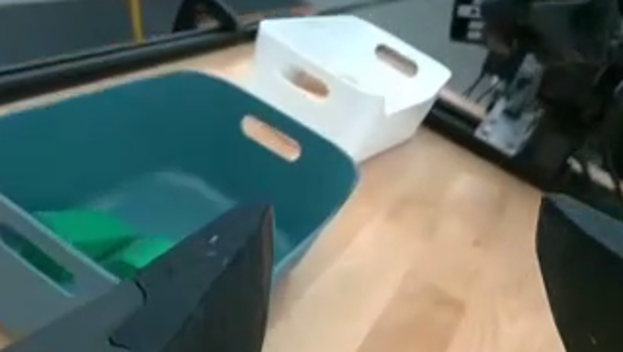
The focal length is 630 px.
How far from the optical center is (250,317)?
0.303ft

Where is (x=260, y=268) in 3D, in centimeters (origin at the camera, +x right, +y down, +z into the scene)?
(-0.7, 1.4, 9.5)

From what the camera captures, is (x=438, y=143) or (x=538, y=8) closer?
(x=538, y=8)

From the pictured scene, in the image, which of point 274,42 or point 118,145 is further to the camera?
point 274,42

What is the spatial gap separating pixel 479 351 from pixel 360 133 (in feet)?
0.651

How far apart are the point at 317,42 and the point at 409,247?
0.237 metres

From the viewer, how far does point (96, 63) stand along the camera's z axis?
1.705 feet

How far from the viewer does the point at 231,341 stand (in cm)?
8.3

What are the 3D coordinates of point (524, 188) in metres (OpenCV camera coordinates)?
(0.230, 0.013, 0.676)

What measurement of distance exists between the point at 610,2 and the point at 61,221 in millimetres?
397

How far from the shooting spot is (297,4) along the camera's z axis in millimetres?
3724

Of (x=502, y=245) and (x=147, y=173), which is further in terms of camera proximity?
(x=502, y=245)

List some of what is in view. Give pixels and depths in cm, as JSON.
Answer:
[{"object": "table", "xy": [387, 304], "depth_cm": 42.6}]

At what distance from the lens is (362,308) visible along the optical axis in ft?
1.354

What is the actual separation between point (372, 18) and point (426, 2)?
1.080 m

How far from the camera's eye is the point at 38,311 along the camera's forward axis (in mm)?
276

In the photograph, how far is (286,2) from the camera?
3617mm

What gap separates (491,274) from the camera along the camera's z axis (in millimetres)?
505
